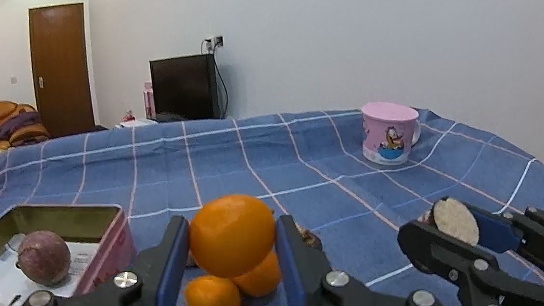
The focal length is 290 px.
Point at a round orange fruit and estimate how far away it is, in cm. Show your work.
Position in the image: (233, 231)
Edge pixels: (220, 197), (245, 272)
Span in pixels = √((245 − 220)² + (272 − 197)²) = 79 px
True span ≈ 3.3 cm
Distance from the camera = focal length × true span ÷ span in pixels = 290 × 3.3 ÷ 79 = 12.1 cm
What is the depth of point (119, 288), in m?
0.073
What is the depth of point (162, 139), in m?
0.478
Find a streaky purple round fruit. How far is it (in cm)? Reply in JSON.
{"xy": [43, 253], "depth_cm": 19.1}
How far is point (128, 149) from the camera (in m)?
0.463
